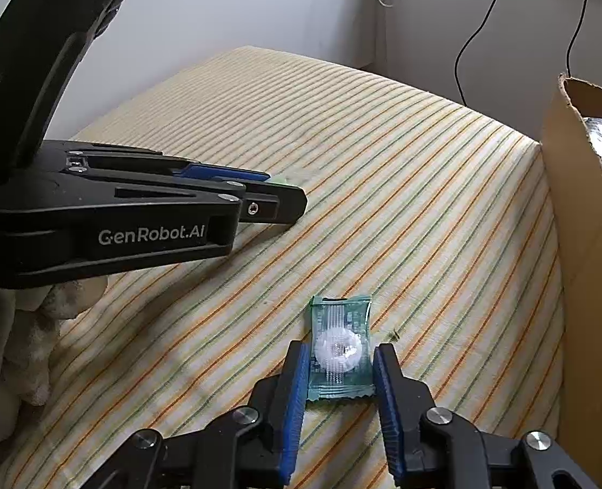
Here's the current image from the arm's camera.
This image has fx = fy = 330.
(1) Tell me the distance from the viewpoint to the white round candy @ (339, 349).
Solution: approximately 0.120 m
(2) camera to the cardboard box @ (600, 273) distance pls
Solution: approximately 0.087 m
(3) depth of the point at (410, 442)
Solution: approximately 0.066 m
(4) Would the point at (373, 309) be more than 0.07 m from the camera in this shot? Write 1 for yes and 0 for no.
Solution: 1
(5) Say the depth of the point at (542, 191).
Solution: approximately 0.170 m
(6) Now determine: the point at (405, 329) or the point at (588, 468), which is farther from the camera?
Solution: the point at (405, 329)
